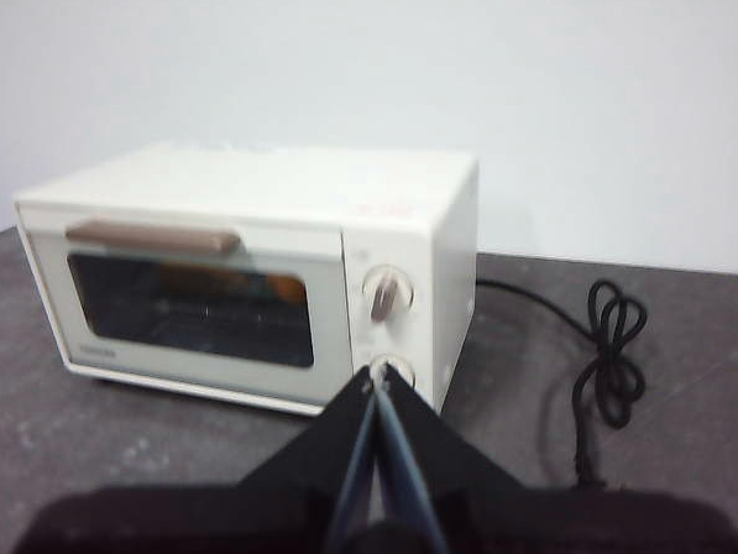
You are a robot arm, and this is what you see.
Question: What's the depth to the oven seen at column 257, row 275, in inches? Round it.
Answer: Close to 16 in.

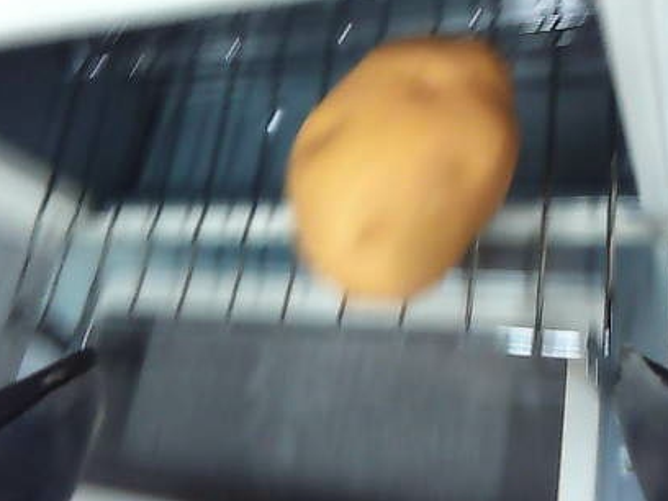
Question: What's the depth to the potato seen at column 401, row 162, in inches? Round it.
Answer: Close to 8 in.

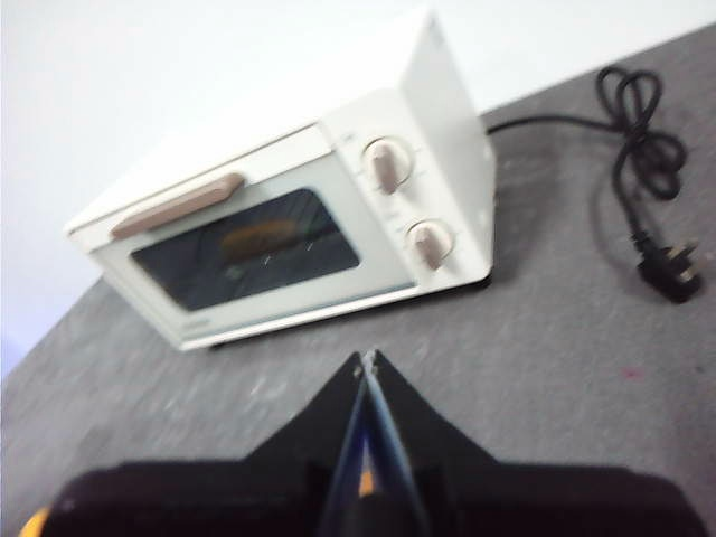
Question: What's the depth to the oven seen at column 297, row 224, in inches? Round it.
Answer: Close to 16 in.

